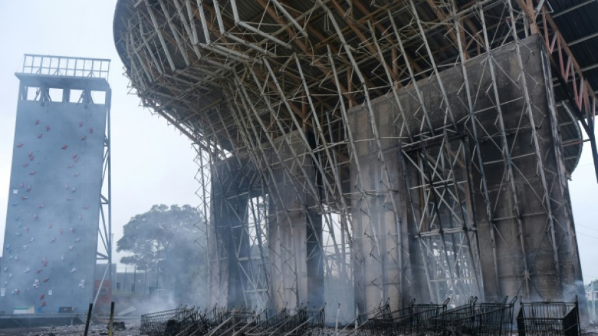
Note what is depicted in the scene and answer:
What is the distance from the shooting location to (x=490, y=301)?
14.2 metres

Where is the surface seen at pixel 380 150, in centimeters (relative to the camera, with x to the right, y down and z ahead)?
(302, -63, 1784)

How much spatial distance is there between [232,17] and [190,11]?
225cm

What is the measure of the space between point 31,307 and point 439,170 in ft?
98.0

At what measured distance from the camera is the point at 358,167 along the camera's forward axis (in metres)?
18.6

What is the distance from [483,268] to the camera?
1473 centimetres

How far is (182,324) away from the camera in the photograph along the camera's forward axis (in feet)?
60.2

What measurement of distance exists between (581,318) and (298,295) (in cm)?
1117

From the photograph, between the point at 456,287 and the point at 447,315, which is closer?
the point at 447,315

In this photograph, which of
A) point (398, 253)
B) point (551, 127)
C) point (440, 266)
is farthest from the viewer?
point (440, 266)

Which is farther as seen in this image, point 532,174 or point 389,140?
point 389,140

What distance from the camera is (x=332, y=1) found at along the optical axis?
1748cm

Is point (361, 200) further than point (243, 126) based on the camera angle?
No

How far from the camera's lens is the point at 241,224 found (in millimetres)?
25797

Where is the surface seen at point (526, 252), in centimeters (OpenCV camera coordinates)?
(661, 245, 1399)

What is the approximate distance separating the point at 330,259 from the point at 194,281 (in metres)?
25.9

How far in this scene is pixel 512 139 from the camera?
15.1 meters

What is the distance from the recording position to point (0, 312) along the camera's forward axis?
106ft

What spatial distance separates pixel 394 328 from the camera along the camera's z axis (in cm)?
1479

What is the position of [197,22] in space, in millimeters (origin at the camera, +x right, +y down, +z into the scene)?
(-4297, -6185, 20484)

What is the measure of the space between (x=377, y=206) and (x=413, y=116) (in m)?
3.59

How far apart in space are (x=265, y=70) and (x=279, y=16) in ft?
9.05

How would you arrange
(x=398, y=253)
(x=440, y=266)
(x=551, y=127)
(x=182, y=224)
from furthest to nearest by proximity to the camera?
(x=182, y=224) → (x=440, y=266) → (x=398, y=253) → (x=551, y=127)
